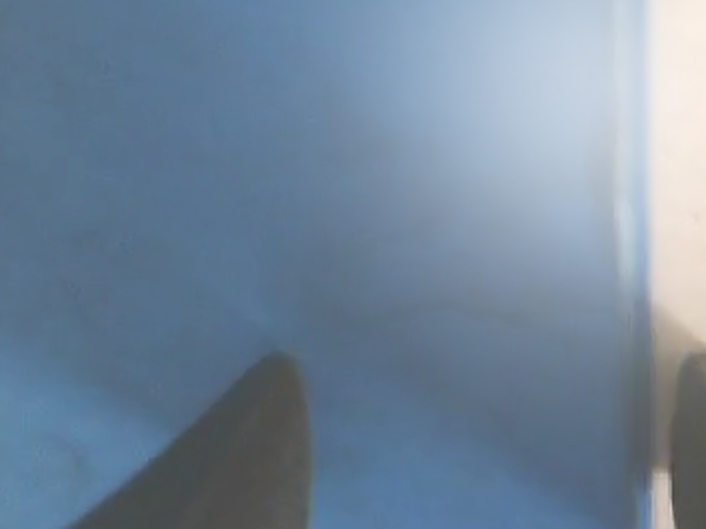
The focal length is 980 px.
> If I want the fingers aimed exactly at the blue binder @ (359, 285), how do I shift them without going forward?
left: 16 mm, up: 17 mm
